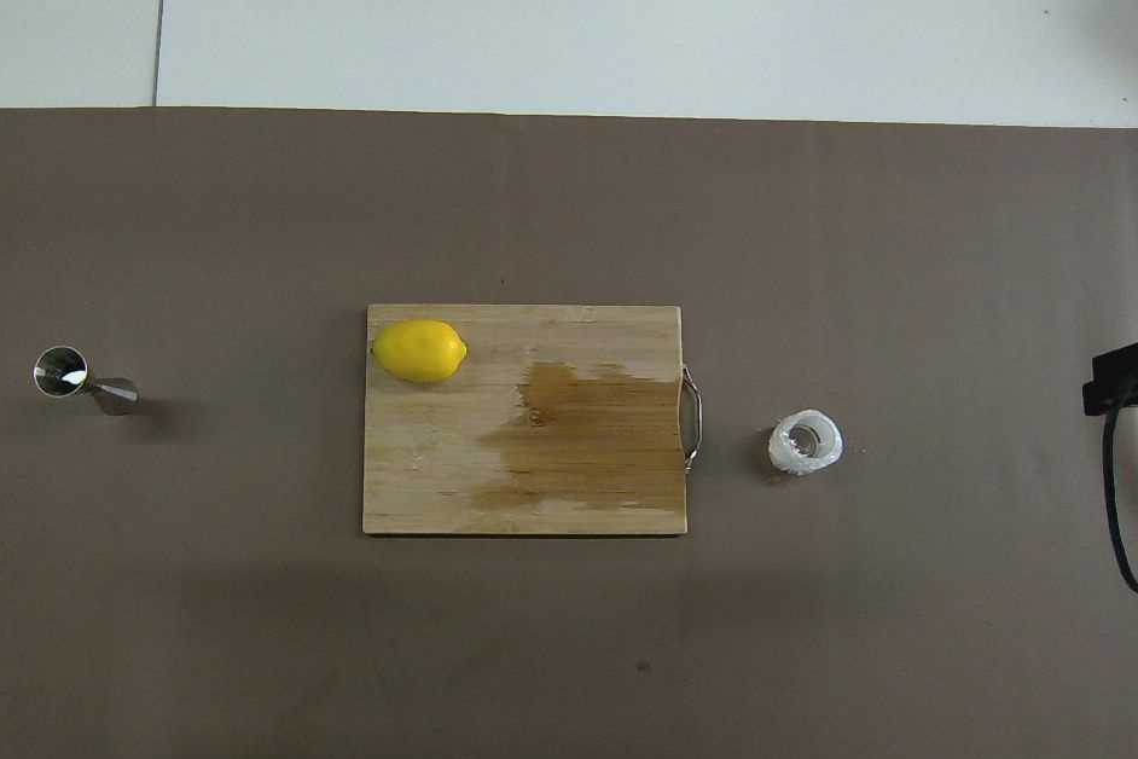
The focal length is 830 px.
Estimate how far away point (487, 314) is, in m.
0.882
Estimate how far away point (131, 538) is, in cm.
85.5
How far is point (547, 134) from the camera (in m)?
0.932
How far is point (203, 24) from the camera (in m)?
0.943
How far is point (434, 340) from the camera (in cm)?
81.9
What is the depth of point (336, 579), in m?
0.859
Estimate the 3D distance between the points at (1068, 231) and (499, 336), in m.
0.647
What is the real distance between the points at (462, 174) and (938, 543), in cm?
64.8
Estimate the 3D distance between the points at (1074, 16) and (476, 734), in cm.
106.1
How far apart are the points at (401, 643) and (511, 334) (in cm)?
34.3
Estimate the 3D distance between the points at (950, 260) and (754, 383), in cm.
26.3
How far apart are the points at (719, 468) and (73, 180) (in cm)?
78.0
